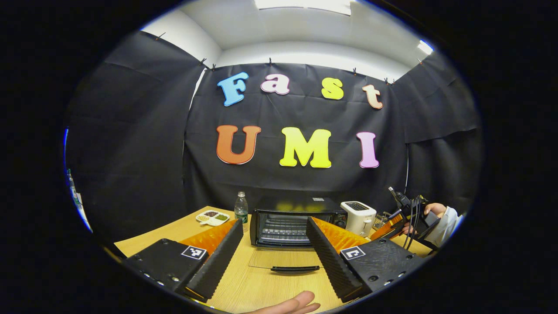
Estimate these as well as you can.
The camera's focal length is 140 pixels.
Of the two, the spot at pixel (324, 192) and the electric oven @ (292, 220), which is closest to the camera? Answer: The electric oven @ (292, 220) is closer to the camera.
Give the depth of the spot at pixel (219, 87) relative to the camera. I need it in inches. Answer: Depth: 36.5 inches.
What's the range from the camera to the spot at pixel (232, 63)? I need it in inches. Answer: That's 39.1 inches.
